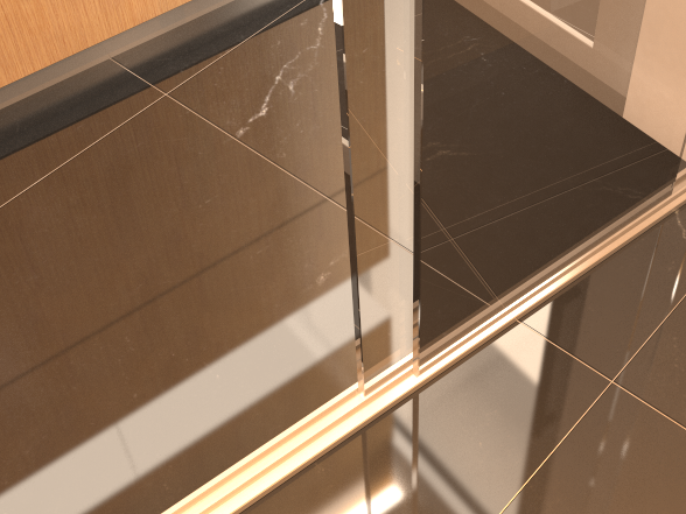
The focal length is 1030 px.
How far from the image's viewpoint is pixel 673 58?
190cm

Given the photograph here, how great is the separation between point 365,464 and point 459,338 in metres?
0.31

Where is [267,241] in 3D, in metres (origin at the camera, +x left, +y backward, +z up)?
(0.17, -2.31, 0.03)

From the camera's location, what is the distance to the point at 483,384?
2.05 m

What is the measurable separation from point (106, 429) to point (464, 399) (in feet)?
2.29

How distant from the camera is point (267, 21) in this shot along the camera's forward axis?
111 inches

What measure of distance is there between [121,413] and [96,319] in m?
0.25

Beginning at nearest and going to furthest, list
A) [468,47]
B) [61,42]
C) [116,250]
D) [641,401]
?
[468,47], [641,401], [116,250], [61,42]

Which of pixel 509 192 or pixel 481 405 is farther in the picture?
pixel 481 405

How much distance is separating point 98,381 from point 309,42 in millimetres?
1132

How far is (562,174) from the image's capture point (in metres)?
1.90

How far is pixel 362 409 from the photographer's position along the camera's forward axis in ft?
6.62

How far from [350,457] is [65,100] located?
1.27 metres

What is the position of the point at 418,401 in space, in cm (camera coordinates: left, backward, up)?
(-15, -203, -28)

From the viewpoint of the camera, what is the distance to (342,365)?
209cm

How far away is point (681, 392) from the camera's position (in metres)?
2.02

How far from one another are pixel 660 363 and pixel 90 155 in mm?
1404

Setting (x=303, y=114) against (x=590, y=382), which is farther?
(x=303, y=114)

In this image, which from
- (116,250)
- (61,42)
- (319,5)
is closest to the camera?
(116,250)

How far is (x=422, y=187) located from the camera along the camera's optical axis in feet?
5.37

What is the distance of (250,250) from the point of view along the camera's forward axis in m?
2.30

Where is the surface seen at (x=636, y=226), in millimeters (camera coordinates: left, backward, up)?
(-644, -2264, 67)

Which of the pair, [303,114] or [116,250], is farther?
[303,114]
